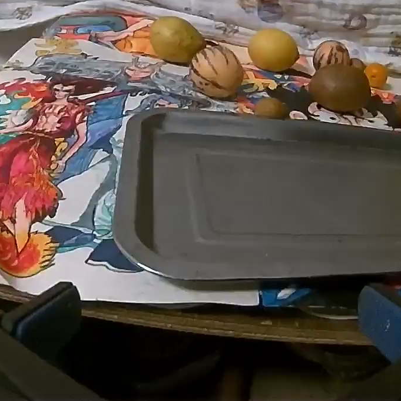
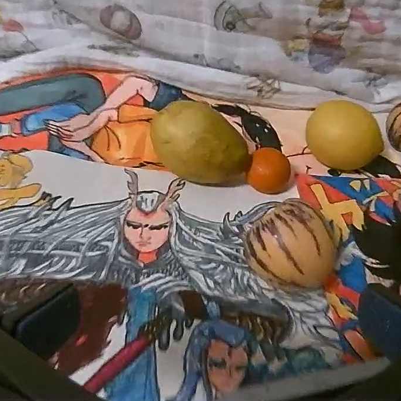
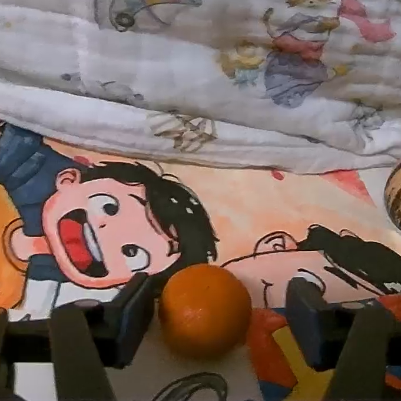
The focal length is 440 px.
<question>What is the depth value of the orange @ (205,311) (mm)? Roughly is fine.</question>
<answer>143</answer>
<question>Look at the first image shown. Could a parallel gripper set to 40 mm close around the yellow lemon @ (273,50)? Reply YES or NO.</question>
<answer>NO</answer>
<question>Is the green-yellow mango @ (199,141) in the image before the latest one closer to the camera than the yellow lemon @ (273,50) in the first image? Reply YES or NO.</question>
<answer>YES</answer>
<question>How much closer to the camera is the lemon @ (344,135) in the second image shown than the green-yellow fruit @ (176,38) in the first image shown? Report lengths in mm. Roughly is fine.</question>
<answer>157</answer>
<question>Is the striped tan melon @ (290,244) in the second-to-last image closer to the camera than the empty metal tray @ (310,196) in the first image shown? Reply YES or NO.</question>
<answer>YES</answer>
